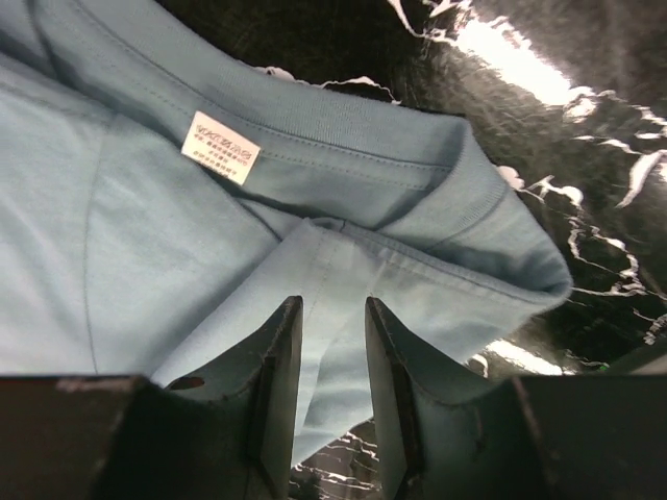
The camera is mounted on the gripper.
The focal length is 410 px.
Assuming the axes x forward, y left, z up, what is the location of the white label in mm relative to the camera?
(148, 46, 40)
